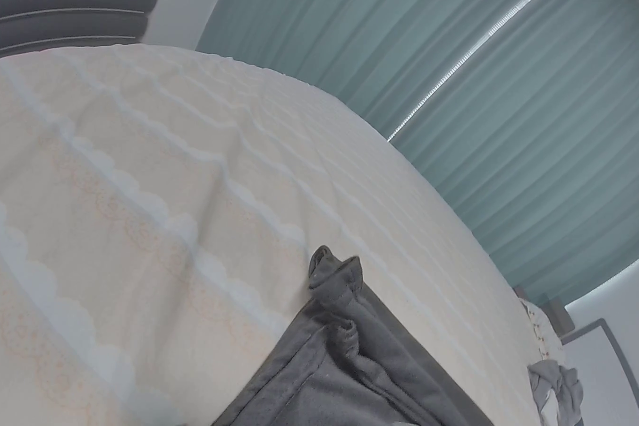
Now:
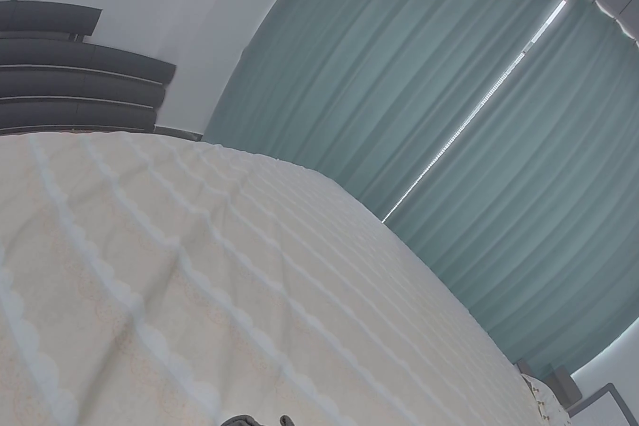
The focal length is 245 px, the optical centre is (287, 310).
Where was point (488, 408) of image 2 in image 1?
[492, 308]
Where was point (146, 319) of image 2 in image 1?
[229, 175]
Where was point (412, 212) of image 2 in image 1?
[416, 133]
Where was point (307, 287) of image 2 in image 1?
[341, 176]
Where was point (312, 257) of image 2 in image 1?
[339, 155]
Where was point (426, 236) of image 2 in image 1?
[430, 158]
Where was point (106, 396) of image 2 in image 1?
[212, 226]
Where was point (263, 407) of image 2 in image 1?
[334, 250]
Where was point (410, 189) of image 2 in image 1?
[414, 110]
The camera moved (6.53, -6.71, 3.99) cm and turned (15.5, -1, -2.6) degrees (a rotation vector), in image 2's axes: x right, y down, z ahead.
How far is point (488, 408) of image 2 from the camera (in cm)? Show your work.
In image 1: (492, 308)
Lens distortion: too large to triangulate
Depth by eye ≈ 42.7 cm
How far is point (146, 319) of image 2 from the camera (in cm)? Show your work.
In image 1: (229, 175)
Lens distortion: too large to triangulate
Depth by eye ≈ 17.0 cm
